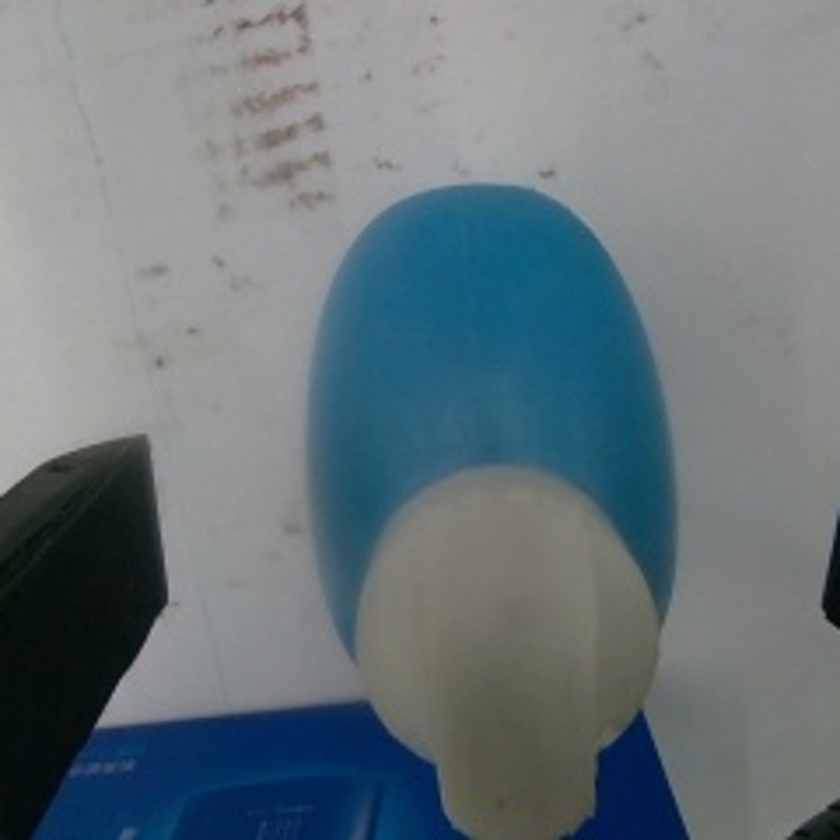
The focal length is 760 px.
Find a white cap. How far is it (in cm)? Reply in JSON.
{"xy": [505, 628], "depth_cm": 7.5}
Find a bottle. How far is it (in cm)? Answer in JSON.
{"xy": [491, 467], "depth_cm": 8.7}
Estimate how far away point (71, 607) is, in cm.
7.5
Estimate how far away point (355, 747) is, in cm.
27.5
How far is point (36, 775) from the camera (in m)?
0.069
